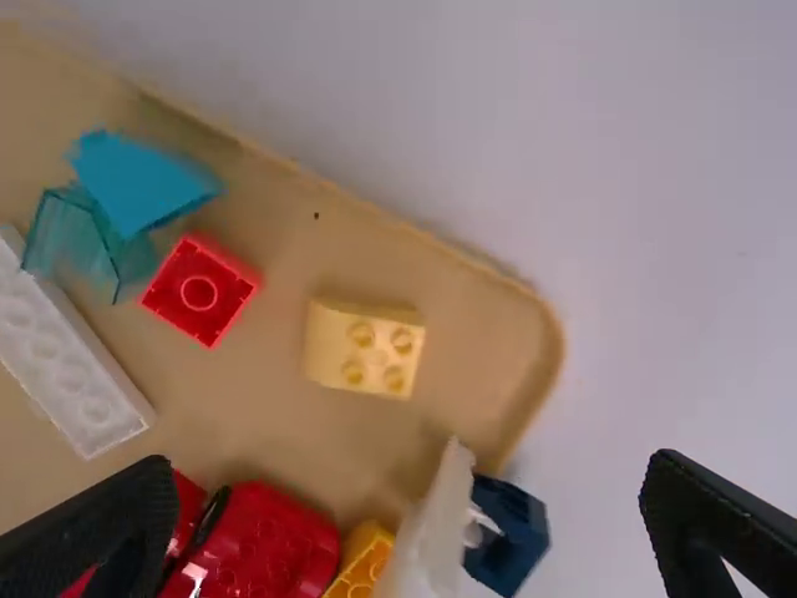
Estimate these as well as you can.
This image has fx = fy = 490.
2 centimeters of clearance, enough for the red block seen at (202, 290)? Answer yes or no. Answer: No
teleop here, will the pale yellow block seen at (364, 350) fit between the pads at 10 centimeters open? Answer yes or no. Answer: Yes
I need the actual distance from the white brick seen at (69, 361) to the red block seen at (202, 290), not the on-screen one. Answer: They're about 6.8 centimeters apart.
